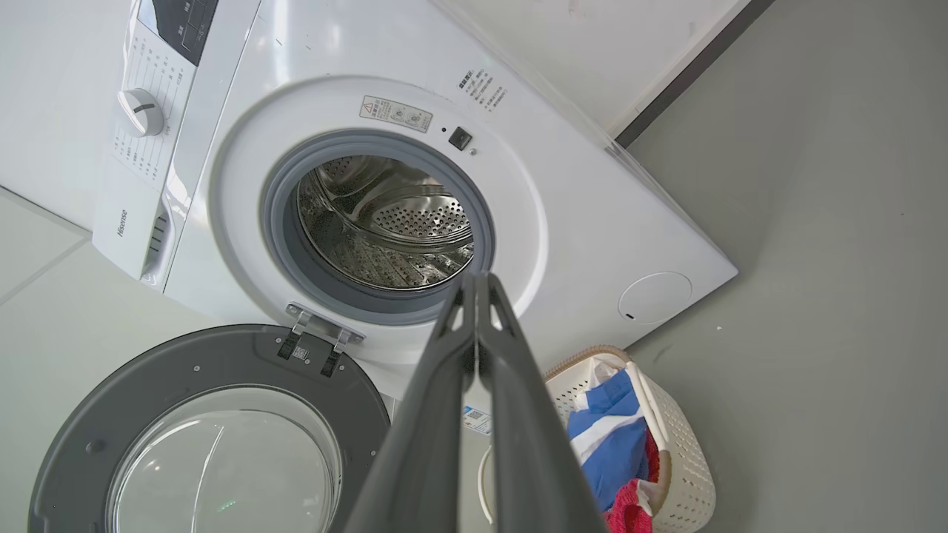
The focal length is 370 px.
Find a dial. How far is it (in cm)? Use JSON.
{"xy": [143, 115], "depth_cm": 41.8}
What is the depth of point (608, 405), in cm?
52.1
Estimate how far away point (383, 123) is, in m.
0.437
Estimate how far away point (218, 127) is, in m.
0.429
